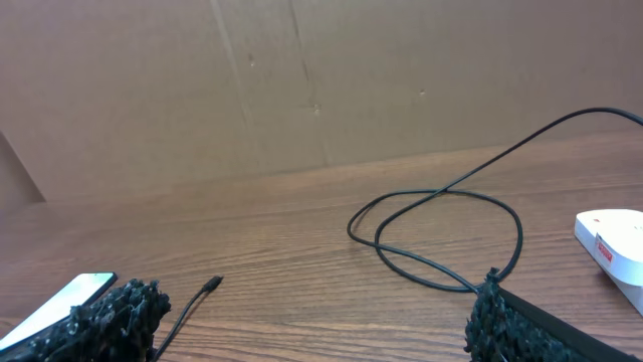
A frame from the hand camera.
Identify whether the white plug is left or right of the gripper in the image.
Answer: right
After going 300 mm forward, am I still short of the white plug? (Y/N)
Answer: N
